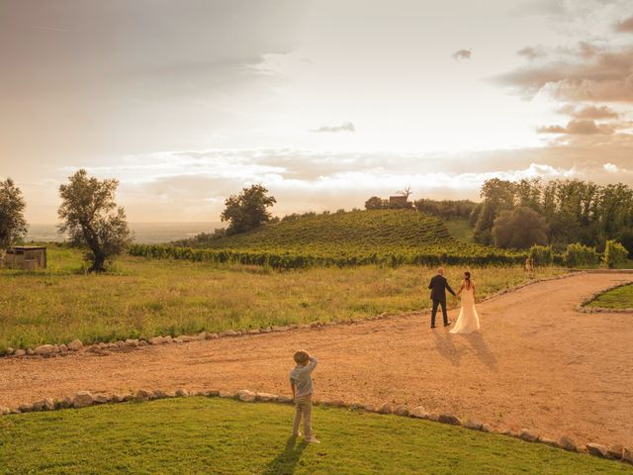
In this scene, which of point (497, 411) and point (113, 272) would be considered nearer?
point (497, 411)

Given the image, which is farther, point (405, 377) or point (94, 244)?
point (94, 244)

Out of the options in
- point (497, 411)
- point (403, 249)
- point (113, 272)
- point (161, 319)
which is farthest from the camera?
point (403, 249)

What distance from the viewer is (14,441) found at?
30.1 ft

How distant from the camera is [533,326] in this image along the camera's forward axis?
69.1 feet

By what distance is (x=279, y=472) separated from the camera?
787cm

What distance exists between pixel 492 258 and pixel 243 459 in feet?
155

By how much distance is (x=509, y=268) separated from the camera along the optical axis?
45531 mm

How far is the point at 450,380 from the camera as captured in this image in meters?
13.8

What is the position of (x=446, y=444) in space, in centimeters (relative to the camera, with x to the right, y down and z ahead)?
(232, 369, 938)

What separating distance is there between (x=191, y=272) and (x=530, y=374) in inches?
1327

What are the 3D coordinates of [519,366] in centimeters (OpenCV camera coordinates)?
(595, 378, 1541)

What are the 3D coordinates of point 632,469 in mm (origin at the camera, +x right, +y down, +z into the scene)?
(5482, 4023, 9133)

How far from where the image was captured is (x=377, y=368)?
1473 cm

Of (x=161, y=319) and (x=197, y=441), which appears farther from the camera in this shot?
(x=161, y=319)

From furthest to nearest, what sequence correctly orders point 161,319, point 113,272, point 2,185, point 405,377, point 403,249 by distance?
point 403,249 > point 113,272 > point 2,185 > point 161,319 > point 405,377

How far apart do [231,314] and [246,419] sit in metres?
12.3

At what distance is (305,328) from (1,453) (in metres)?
12.3

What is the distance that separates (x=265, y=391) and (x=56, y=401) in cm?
449

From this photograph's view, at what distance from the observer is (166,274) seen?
41625 millimetres

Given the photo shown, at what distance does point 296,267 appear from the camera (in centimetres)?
5197

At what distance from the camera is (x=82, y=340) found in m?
17.1

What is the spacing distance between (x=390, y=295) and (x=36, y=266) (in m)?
31.5
